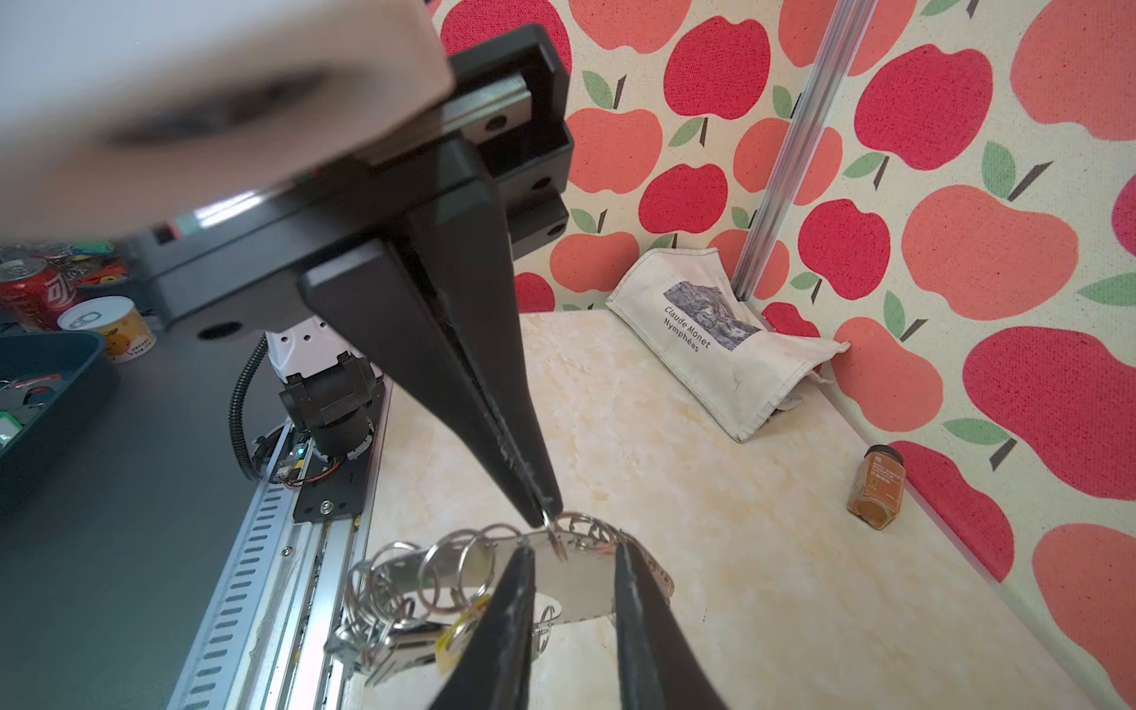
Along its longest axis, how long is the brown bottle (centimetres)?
10.9 centimeters
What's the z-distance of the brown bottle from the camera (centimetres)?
50.1 centimeters
